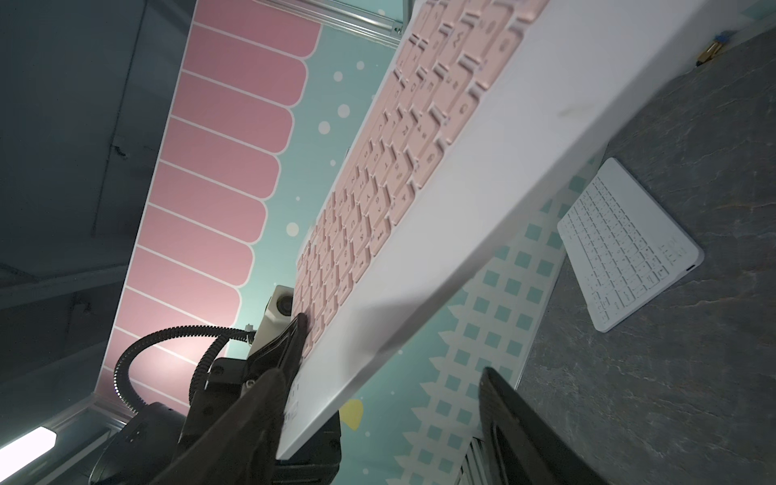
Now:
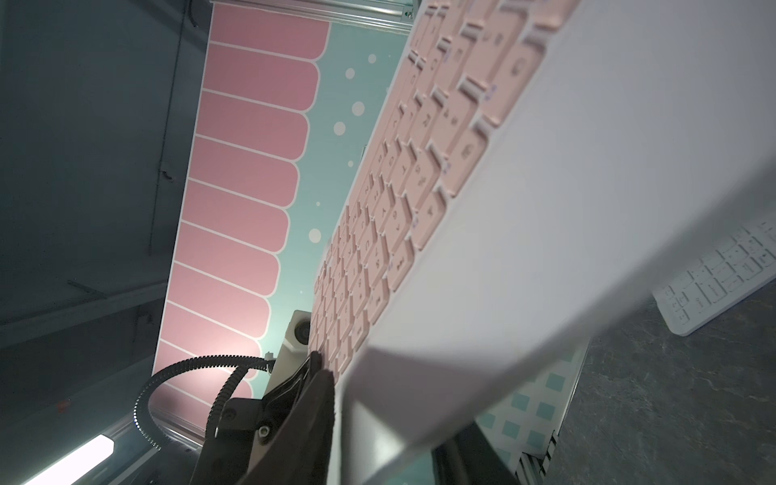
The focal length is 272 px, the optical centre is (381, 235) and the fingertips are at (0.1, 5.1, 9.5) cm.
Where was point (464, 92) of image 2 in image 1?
[462, 65]
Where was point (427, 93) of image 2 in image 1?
[428, 68]
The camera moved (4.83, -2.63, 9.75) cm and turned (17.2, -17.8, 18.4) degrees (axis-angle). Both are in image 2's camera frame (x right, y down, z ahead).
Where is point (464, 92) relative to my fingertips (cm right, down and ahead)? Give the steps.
Match in image 1: (462, 65)
Lens distortion: small, but non-square pixels can throw off triangulation
Estimated depth ≈ 7.8 cm
Right of the camera ≈ 2.4 cm
Down from the camera ≈ -3.8 cm
From the fingertips = (right, down, depth) − fingertips = (2.4, -3.8, 7.8) − (0.1, 5.1, 9.5) = (2.3, -8.9, -1.7) cm
Between the fingers? no
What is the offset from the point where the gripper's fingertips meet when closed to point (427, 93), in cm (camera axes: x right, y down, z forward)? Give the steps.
Match in image 1: (428, 68)
Lens distortion: small, but non-square pixels can throw off triangulation
Estimated depth ≈ 10.5 cm
Right of the camera ≈ 1.8 cm
Down from the camera ≈ -5.1 cm
From the fingertips = (right, down, depth) − fingertips = (1.8, -5.1, 10.5) − (0.1, 5.1, 9.5) = (1.7, -10.2, 1.0) cm
Between the fingers? no
